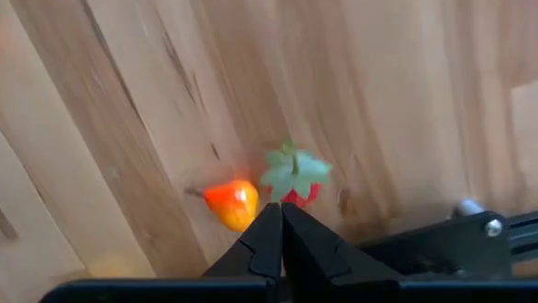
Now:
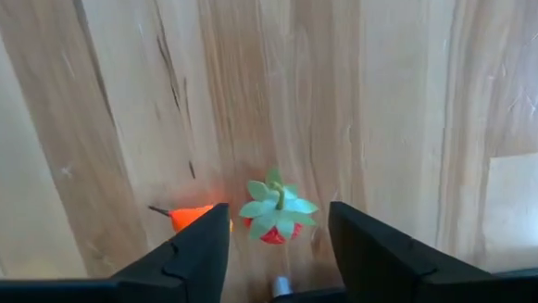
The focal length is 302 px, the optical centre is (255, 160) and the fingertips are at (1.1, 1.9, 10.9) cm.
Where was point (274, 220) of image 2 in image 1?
[291, 184]
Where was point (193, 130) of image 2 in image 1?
[210, 116]
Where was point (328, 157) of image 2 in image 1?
[336, 119]
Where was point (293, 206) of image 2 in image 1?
[308, 168]
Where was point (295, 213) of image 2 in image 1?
[311, 174]
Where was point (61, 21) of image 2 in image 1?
[87, 48]
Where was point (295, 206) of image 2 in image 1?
[311, 168]
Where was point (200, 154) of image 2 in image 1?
[220, 137]
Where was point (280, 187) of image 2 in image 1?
[294, 153]
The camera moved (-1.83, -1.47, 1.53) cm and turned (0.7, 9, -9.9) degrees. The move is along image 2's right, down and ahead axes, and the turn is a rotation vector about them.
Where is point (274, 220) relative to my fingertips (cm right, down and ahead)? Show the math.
Same point in image 1: (291, 184)
Lens distortion: small
Without the rotation = (291, 184) rotated by (-0.7, -9, 9.9) degrees = (239, 189)
Disparity in x = 239 - 274 = -35 px
Pixels from centre = 239 - 255 = -16 px
Depth = (focal length * move right - pixels from centre * move ahead) / disparity = (302 * (-1.83) - (-16) * 1.53) / (-35) = (-552.66 - (-24.48)) / (-35) = -528.18 / (-35) = 15.1 cm
Right of the camera = (x - centre x) * depth / focal length = (274 - 255) * 15.1 / 302 = 0.9 cm
Down from the camera = (y - centre y) * depth / focal length = (220 - 160) * 15.1 / 302 = 3.0 cm
From the fingertips = (right, down, depth) - fingertips = (0.9, 3.0, 15.1) - (1.1, 1.9, 10.9) = (-0.2, 1.1, 4.2) cm
Is that point where the fingertips would close? no
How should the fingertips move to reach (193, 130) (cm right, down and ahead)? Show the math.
Same point in image 1: (210, 116)
Lens distortion: small
Without the rotation = (210, 116) rotated by (-0.7, -9, 9.9) degrees = (169, 107)
Disparity in x = 169 - 193 = -24 px
Pixels from centre = 169 - 255 = -86 px
Depth = (focal length * move right - pixels from centre * move ahead) / disparity = (302 * (-1.83) - (-86) * 1.53) / (-24) = (-552.66 - (-131.58)) / (-24) = -421.08 / (-24) = 17.5 cm
Right of the camera = (x - centre x) * depth / focal length = (193 - 255) * 17.5 / 302 = -3.6 cm
Down from the camera = (y - centre y) * depth / focal length = (130 - 160) * 17.5 / 302 = -1.7 cm
From the fingertips = (right, down, depth) - fingertips = (-3.6, -1.7, 17.5) - (1.1, 1.9, 10.9) = (-4.7, -3.6, 6.6) cm
Is that point where the fingertips would close? no
